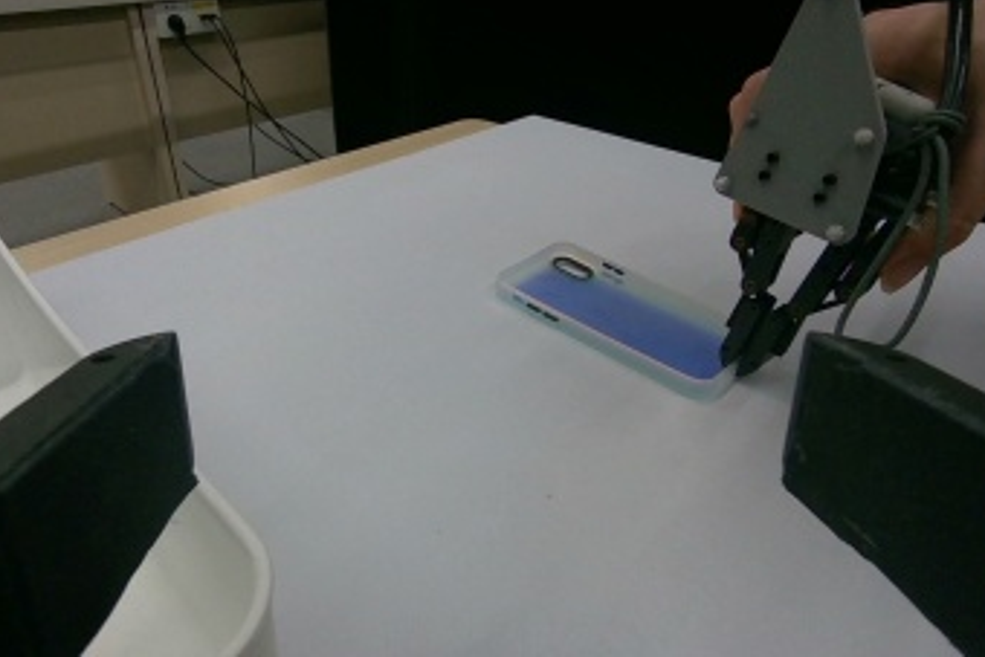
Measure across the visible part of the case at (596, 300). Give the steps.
Physical size: about 14.1 cm
Opposite edges: (523, 264), (720, 362)
Size in the image = sqrt((720 - 523)^2 + (362 - 264)^2) = 220 px
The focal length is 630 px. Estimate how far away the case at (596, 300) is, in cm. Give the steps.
Distance from the camera = focal length * physical size / size in the image = 630 * 14.1 / 220 = 40.4 cm
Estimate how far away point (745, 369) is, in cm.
32.6
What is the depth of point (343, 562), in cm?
23.1
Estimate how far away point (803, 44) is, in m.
0.214
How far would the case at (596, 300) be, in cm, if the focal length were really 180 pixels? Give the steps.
Distance from the camera = focal length * physical size / size in the image = 180 * 14.1 / 220 = 11.5 cm
